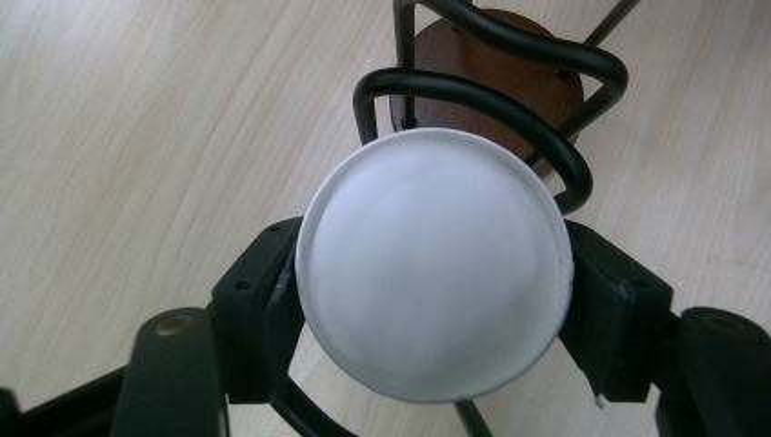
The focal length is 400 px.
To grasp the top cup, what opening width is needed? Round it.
around 6 centimeters
